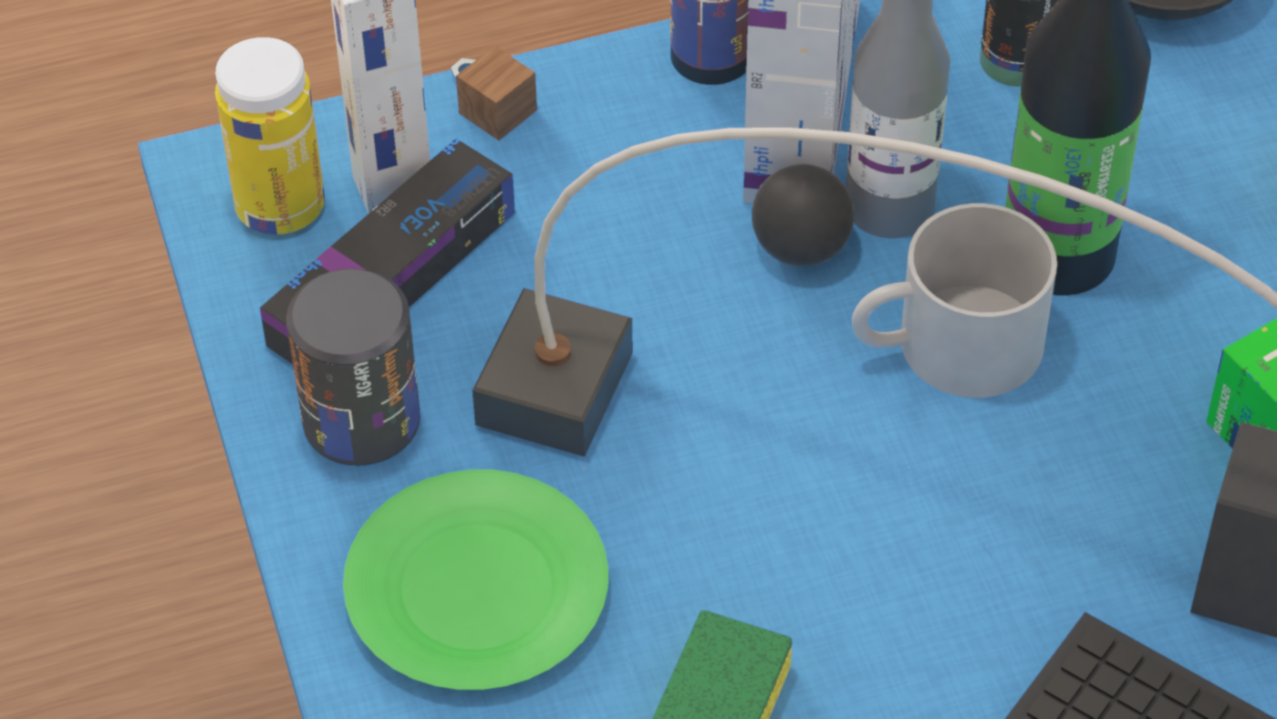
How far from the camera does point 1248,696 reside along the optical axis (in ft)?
5.871

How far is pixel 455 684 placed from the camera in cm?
178.2

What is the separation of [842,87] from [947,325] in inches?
8.69

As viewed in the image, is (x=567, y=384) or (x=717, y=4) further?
(x=717, y=4)

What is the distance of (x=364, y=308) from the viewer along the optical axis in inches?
72.22

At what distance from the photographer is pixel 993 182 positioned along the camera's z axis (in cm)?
203.9

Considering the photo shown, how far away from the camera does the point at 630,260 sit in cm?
200.0

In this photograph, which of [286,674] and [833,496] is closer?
[833,496]

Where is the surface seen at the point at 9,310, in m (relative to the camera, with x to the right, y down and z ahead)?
(-0.618, -0.048, 3.000)

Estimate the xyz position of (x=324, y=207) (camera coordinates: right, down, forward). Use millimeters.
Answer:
(-209, -101, 2031)

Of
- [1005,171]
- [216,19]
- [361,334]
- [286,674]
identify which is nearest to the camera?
[1005,171]

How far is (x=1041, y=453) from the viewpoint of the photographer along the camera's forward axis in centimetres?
190.0

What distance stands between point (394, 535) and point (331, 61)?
4.684 feet

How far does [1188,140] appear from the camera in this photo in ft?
6.764

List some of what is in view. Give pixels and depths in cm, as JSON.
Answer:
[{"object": "plate", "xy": [475, 579], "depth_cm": 184.0}, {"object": "box", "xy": [411, 232], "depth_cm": 196.3}]

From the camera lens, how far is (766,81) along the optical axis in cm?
193.5

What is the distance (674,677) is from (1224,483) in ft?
1.096

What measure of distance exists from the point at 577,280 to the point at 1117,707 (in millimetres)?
463
